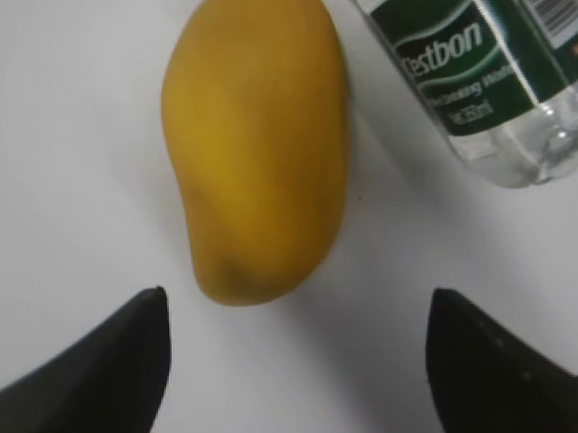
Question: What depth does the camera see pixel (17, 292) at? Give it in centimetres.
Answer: Close to 21.5cm.

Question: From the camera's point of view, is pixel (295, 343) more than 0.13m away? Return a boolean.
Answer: True

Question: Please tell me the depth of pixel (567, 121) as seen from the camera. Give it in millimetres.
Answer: Looks like 155mm.

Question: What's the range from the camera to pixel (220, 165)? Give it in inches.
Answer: It's 6.3in away.

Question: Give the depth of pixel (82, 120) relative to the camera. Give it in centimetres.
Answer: 20.0cm or so.

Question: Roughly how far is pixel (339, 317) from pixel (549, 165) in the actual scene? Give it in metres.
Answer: Close to 0.108m.

